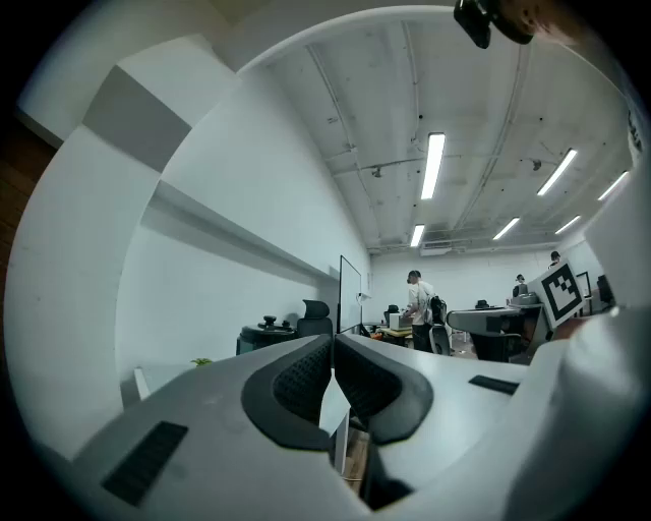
Tell me the distance from the camera to the surface at (316, 308). [meters] ~1.30 m
Tell me the distance from the camera to the surface at (402, 245). [meters] ~4.59 m
Tell me the distance from the camera to the surface at (430, 237). [meters] ~4.23 m
Tell me the distance from the camera to the surface at (456, 275). [meters] ~4.06 m
Tell me the distance from the camera to the surface at (307, 221). [meters] ~1.41 m
Tell me the distance from the camera to the surface at (428, 297). [meters] ~1.87 m
For this image, determine the depth of the surface at (345, 131). [meters] ~1.50 m
